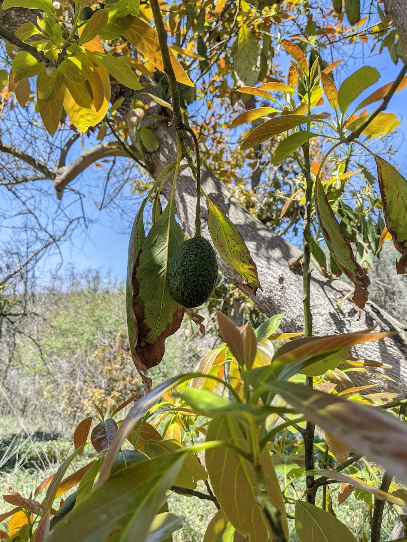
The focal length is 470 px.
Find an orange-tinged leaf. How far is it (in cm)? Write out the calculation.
Position in the image: (340, 245)
Opposite edges: (316, 179), (365, 304)
Size in the image = √((365 - 316)² + (304 - 179)²) = 134 px
Physical size ≈ 18.0 cm
Depth = focal length × physical size / size in the image = 470 × 18.0 / 134 = 63.1 cm
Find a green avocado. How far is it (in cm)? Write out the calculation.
Position in the image: (192, 272)
Opposite edges: (187, 307), (199, 237)
Size in the image = √((199 - 187)² + (307 - 237)²) = 71 px
Physical size ≈ 8.6 cm
Depth = focal length × physical size / size in the image = 470 × 8.6 / 71 = 56.9 cm
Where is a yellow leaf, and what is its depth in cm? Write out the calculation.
Position in the image: (154, 49)
Opposite edges: (130, 26), (192, 86)
Size in the image = √((192 - 130)² + (86 - 26)²) = 86 px
Physical size ≈ 11.9 cm
Depth = focal length × physical size / size in the image = 470 × 11.9 / 86 = 65.0 cm
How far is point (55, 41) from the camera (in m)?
0.655
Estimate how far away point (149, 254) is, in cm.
60.0
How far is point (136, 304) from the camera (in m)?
0.570
